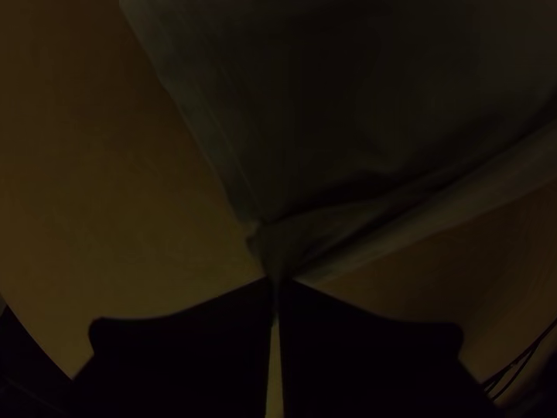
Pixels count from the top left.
Prompt: Depth reading at the spot at x=400, y=32, in meters? No need to be exact.
Response: 0.10

Prompt: Need depth of the t-shirt at x=415, y=93 from the camera. Use meters. No need to be exact.
Response: 0.10

Prompt: Compute the depth of the spot at x=194, y=269 in camera coordinates. Use meters. No need to be exact.
Response: 0.14

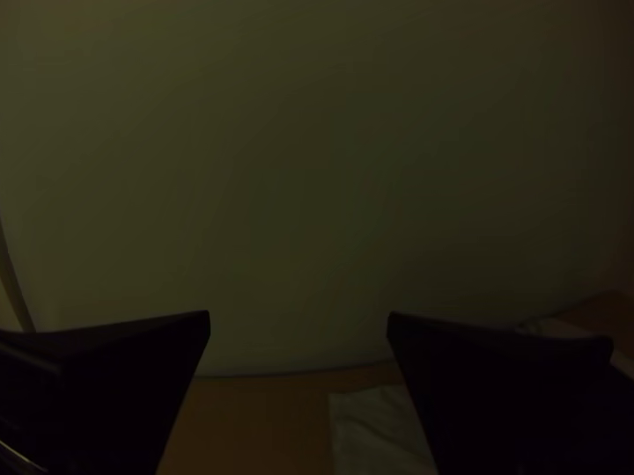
Prompt: Depth reading at the pale wall at x=301, y=176, in meters? No need to be exact.
Response: 0.42

Prompt: Need depth of the spot at x=328, y=350 from the camera. Use meters. No need to be exact.
Response: 0.52

Prompt: Compute the depth of the spot at x=57, y=268 in camera coordinates. Use meters. No need to be exact.
Response: 0.41

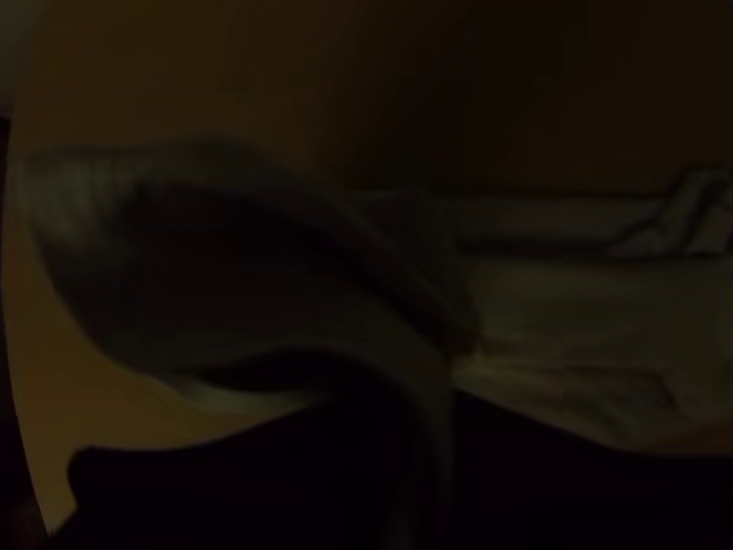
Prompt: Depth reading at the spot at x=140, y=425, in meters? No need to be exact.
Response: 0.25

Prompt: Need depth of the spot at x=52, y=133 from the camera. Use meters. No need to be exact.
Response: 0.24

Prompt: Compute the depth of the t-shirt at x=636, y=318 in camera coordinates. Use meters. No need to be exact.
Response: 0.23

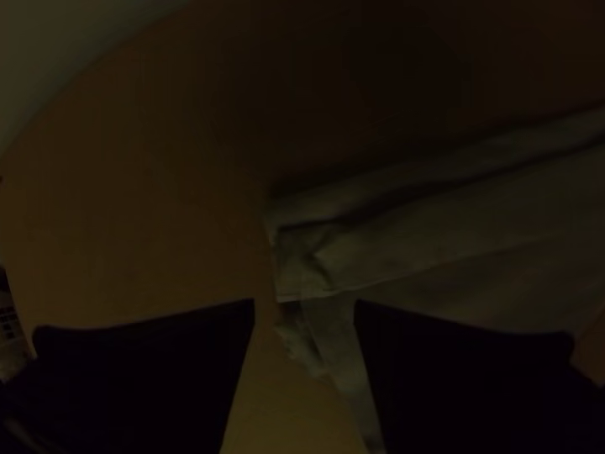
Prompt: Depth reading at the dark groove at x=423, y=187, in meters? No need to be exact.
Response: 0.16

Prompt: Need depth of the spot at x=259, y=113 from the camera. Use meters. No need to be exact.
Response: 0.17

Prompt: Compute the depth of the spot at x=405, y=274 in camera coordinates. Use meters. No need to be exact.
Response: 0.16

